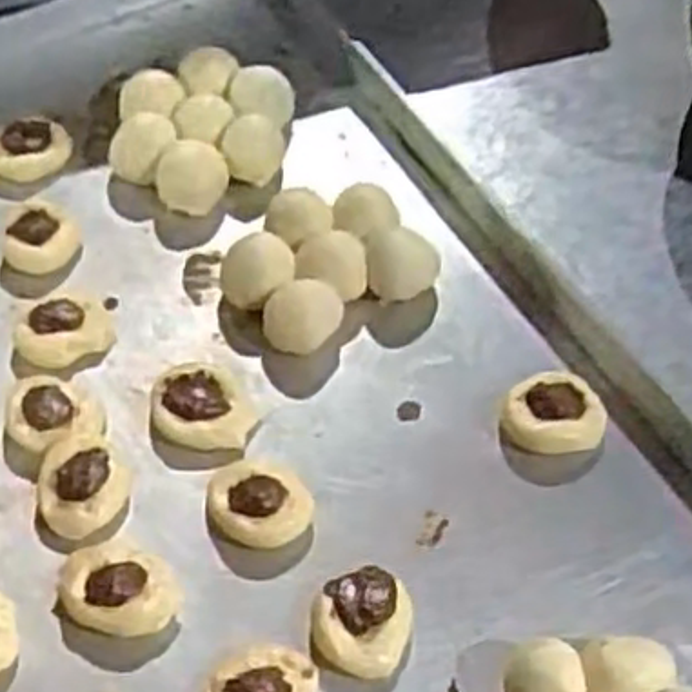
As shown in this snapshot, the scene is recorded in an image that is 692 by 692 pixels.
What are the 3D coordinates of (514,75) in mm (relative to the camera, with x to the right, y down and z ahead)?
(119, -190, 863)

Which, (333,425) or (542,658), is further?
(333,425)

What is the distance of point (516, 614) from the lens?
1.865 ft

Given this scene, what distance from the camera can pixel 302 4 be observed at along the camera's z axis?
0.92 metres

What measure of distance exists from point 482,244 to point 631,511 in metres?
0.21

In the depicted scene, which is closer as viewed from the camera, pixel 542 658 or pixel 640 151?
pixel 542 658

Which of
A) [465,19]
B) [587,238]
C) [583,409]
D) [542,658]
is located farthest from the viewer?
[465,19]

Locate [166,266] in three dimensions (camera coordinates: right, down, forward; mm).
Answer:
(-115, -49, 725)

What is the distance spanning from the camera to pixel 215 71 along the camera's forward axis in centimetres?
80.9

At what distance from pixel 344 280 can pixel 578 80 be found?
28.3cm

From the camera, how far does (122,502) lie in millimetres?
601

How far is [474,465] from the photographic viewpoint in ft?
2.08

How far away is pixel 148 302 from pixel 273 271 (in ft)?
0.27

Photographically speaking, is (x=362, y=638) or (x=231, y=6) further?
(x=231, y=6)

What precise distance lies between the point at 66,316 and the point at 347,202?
190 mm

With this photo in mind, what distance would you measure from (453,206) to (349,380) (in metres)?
0.16

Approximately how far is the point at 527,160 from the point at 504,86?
2.93 inches

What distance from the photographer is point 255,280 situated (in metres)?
0.70

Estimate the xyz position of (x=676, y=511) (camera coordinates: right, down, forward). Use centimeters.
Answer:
(17.9, 9.1, 62.1)

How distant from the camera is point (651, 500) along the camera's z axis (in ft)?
2.05

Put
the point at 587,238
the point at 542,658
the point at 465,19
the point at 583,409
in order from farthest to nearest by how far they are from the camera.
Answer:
the point at 465,19, the point at 587,238, the point at 583,409, the point at 542,658

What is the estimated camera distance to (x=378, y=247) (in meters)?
0.71

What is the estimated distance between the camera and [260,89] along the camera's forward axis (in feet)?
2.69
